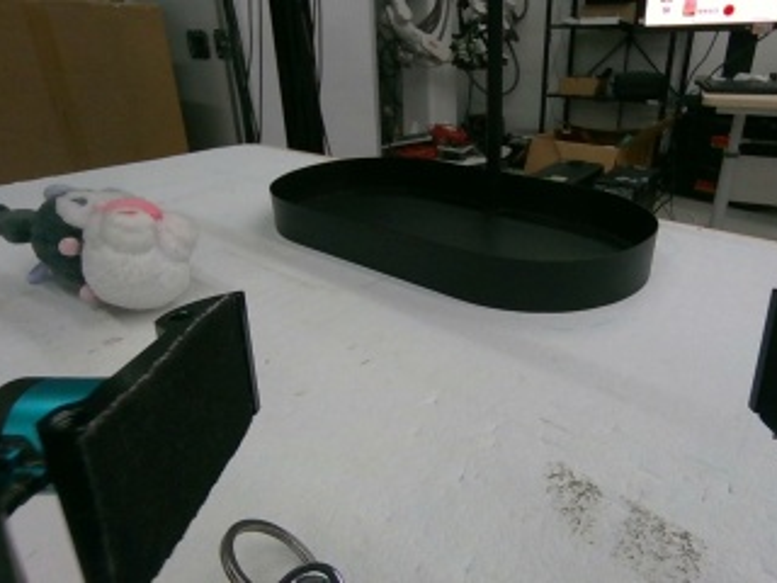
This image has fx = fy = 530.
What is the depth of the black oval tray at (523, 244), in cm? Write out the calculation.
Physical span ≈ 24.9 cm
Edges: (273, 202), (649, 265)
Span in pixels = √((649 - 273)² + (265 - 202)²) = 381 px
Distance = focal length × physical span / span in pixels = 530 × 24.9 / 381 = 34.6 cm
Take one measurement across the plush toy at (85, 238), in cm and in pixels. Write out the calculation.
Physical span ≈ 5.6 cm
Edges: (75, 290), (95, 190)
Span in pixels = √((95 - 75)² + (290 - 190)²) = 102 px
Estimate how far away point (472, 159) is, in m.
2.866
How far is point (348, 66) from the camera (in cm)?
240.7
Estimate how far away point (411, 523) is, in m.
0.158
